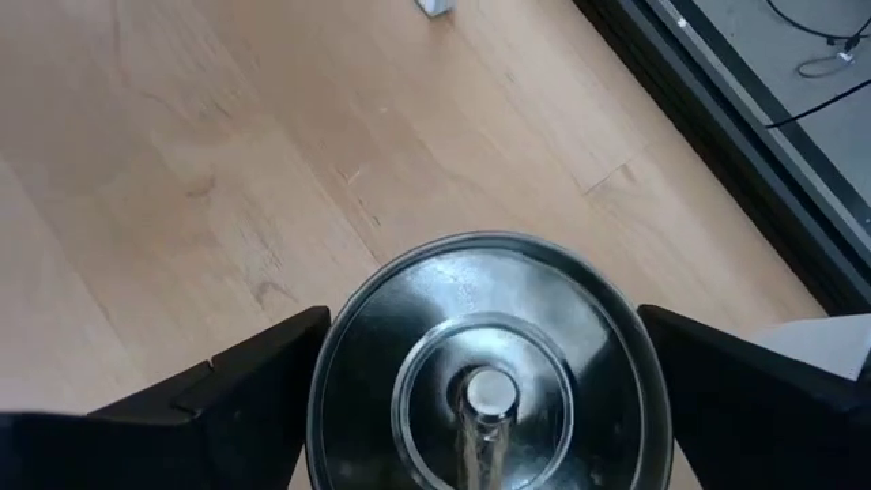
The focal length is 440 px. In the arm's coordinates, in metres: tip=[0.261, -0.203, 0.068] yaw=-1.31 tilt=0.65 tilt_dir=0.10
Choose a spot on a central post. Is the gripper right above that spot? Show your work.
Central post: at (486, 395)
Spot straight below the gripper: (481, 324)
Error right in the picture ≈ -0.006 m
Error up in the picture ≈ -0.016 m
Picture right, in the arm's axes = (cos(yaw), sin(yaw)) = (cos(-1.31), sin(-1.31)) = (0.258, -0.966)
Picture up, in the arm's axes = (-sin(yaw), cos(yaw)) = (0.966, 0.258)
Move = error right × picture right + error up × picture up = -0.006 × (0.258, -0.966) + (-0.016) × (0.966, 0.258) = (-0.017, 0.002) m
Target = tip + move = (0.261, -0.203) + (-0.017, 0.002) = (0.244, -0.201) m
Length of the move = √((-0.017)² + 0.002²) = 0.017 m
Lined up (within 0.02 m)? 0.017 < 0.02, so yes
